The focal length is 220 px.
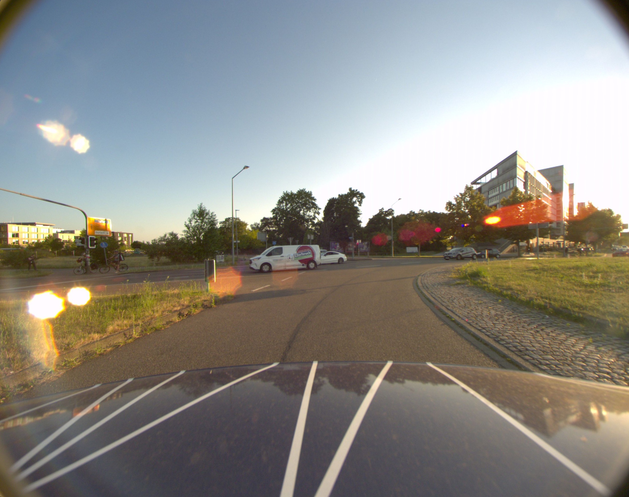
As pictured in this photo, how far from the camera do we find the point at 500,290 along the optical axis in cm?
690

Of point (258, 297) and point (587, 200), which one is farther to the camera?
point (587, 200)

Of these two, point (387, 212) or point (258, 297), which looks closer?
point (258, 297)

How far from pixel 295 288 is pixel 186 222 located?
25.4 metres

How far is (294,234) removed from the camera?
69615mm

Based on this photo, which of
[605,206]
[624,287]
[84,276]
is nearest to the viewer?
[624,287]

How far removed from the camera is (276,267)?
15.8 metres

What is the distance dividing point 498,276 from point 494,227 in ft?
116

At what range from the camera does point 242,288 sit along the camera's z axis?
9815 millimetres

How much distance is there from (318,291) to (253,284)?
3.87 metres

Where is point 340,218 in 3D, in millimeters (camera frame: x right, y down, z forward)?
(5644, -7602, 51396)

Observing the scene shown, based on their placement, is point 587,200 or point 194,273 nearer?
point 194,273

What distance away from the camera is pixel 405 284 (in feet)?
31.5

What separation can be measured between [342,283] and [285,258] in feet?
22.0

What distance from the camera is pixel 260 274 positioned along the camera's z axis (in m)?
15.7

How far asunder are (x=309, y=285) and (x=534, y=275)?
10022 millimetres

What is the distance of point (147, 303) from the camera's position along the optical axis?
551 centimetres

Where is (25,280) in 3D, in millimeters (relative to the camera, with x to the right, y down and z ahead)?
(-20876, 2128, 15912)

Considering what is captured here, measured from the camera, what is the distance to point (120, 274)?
1793 cm

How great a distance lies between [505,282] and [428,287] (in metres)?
2.56

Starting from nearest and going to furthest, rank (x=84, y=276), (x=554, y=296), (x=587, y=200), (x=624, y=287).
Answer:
(x=554, y=296)
(x=624, y=287)
(x=84, y=276)
(x=587, y=200)

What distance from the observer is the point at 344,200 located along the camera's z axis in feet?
163

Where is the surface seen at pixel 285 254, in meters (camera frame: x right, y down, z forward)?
(-2.23, 0.26, 16.11)
